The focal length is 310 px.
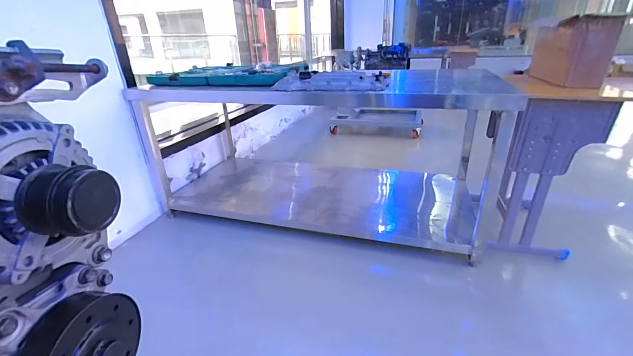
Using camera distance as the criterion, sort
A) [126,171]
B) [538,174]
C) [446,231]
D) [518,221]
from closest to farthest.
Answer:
[538,174] < [518,221] < [126,171] < [446,231]

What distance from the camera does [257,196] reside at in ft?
6.18

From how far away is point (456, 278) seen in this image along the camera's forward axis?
1.41m

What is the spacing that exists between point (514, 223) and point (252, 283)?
143.7 centimetres

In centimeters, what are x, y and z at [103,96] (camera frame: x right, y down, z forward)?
(-104.7, -39.9, 150.5)

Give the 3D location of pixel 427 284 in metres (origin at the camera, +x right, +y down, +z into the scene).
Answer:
(0.530, 0.511, 1.465)

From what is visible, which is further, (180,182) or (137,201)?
(180,182)

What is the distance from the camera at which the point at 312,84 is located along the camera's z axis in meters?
1.29

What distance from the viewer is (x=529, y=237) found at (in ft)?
4.67

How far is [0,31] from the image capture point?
3.835 feet

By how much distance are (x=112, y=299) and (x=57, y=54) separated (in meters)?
0.24

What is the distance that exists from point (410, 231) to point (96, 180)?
4.785 feet

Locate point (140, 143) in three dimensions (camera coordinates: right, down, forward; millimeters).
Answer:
(-962, -187, 1673)

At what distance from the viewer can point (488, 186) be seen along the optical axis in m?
1.49

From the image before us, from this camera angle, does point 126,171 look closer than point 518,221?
No

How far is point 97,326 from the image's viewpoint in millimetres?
278

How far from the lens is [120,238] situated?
171.2 centimetres

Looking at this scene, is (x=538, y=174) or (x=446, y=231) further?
(x=446, y=231)

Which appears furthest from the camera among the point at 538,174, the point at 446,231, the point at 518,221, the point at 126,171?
the point at 446,231

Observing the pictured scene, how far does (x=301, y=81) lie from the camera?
51.80 inches

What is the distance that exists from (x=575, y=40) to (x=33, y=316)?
1.73 metres

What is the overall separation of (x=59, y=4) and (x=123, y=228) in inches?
43.57

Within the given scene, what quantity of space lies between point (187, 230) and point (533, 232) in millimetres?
1850
